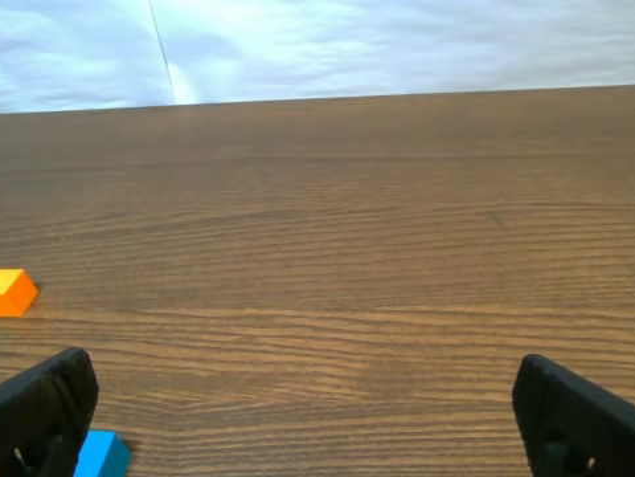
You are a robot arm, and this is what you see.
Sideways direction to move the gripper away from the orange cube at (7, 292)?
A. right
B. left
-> A
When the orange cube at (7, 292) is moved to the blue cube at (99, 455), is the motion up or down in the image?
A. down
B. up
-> A
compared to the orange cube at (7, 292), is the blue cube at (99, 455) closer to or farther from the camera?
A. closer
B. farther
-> A
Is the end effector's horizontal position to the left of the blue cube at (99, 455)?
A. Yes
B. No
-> B
